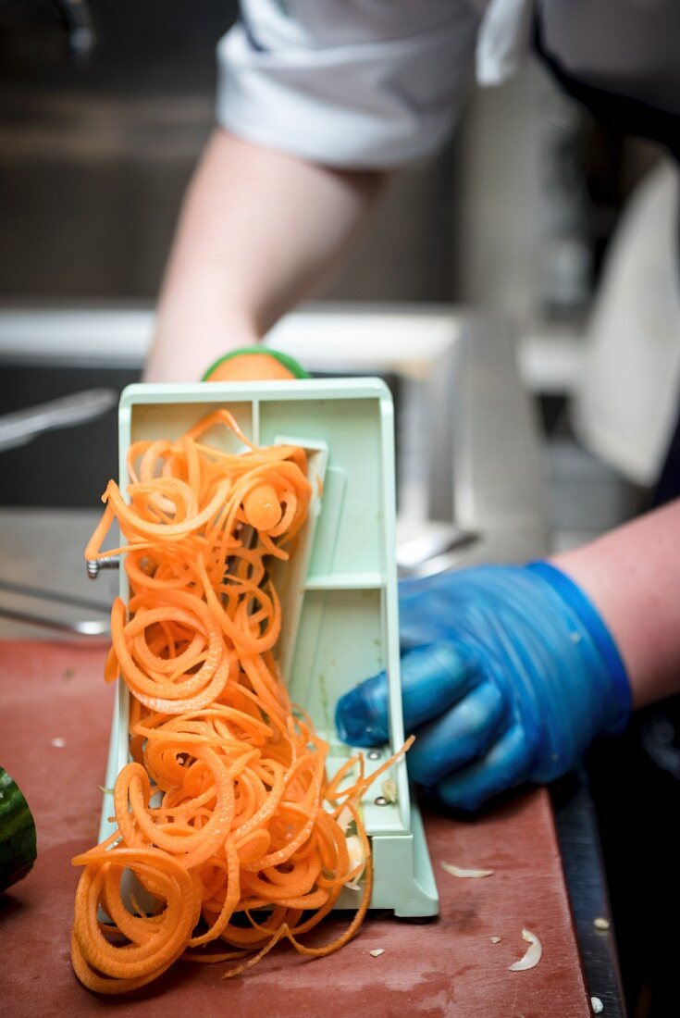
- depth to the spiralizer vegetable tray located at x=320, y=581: 70.7 cm
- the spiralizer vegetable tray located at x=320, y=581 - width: 13.8 cm
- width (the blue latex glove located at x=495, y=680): 11.0 cm
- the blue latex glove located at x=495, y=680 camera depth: 74.0 cm
